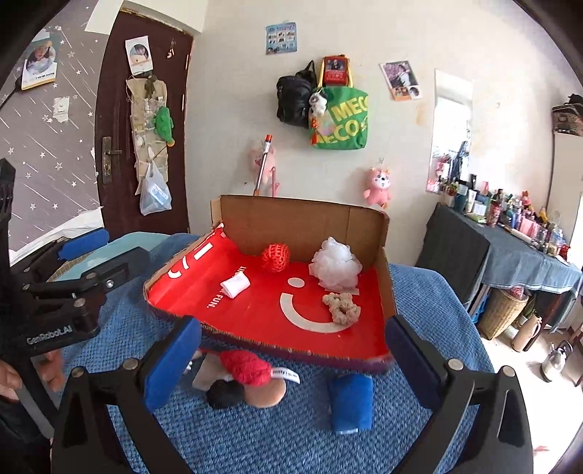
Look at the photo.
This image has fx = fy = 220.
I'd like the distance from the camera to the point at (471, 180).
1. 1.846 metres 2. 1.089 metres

2. 1.089 metres

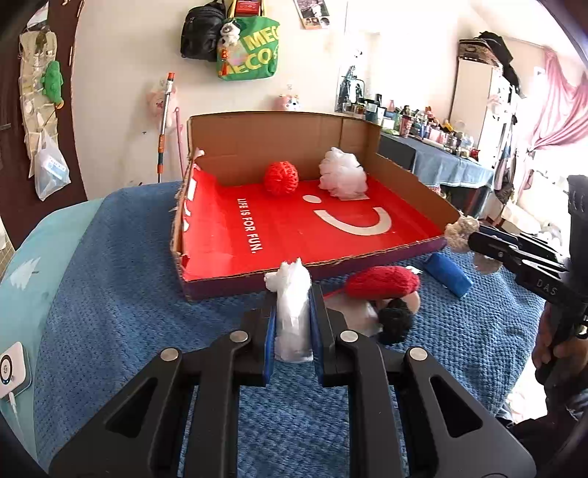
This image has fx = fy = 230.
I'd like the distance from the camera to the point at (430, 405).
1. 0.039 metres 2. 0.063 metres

1. 0.039 metres

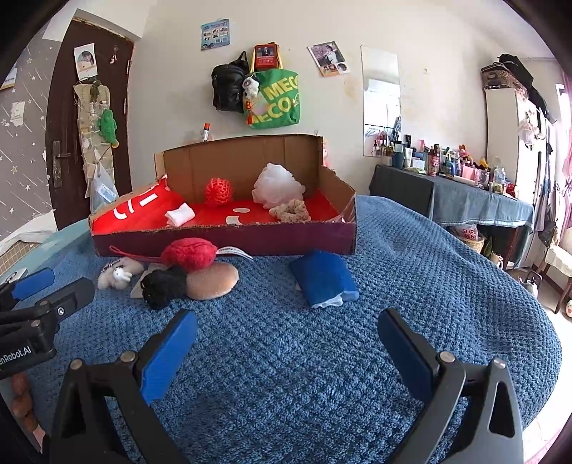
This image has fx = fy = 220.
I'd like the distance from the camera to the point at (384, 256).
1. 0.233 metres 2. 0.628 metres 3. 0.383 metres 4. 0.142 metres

1. 0.233 metres

